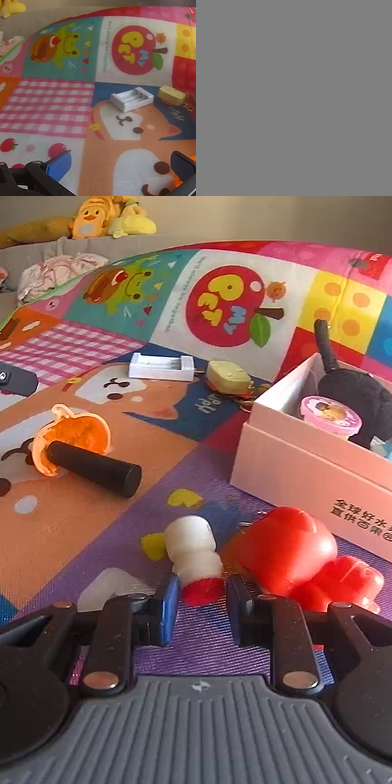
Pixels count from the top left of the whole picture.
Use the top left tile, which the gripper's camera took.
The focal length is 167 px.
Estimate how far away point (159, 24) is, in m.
0.395
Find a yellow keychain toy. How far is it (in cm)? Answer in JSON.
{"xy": [172, 95], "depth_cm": 32.3}
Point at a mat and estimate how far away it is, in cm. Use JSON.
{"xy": [52, 103], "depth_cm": 32.2}
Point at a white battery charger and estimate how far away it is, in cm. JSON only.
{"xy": [132, 98], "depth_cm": 33.8}
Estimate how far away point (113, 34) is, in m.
0.392
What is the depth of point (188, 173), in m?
0.104
